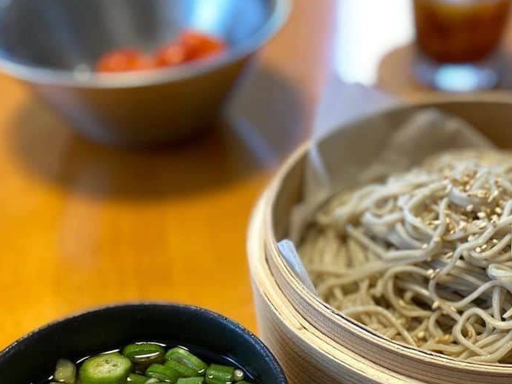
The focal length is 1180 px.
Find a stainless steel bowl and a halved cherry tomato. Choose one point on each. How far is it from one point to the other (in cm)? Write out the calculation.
Stainless steel bowl: at (118, 15), depth ≈ 69.3 cm
Halved cherry tomato: at (164, 54), depth ≈ 63.1 cm
Difference across the image ≈ 5.2 cm
Depth difference = 69.3 - 63.1 = 6.2 cm
Distance = sqrt(difference across the image^2 + depth difference^2) = sqrt(5.2^2 + 6.2^2) = 8.1 cm
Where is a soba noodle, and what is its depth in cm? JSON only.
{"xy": [485, 257], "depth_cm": 46.0}
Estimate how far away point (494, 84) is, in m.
0.69
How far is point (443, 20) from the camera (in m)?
0.66
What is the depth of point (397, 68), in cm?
69.4
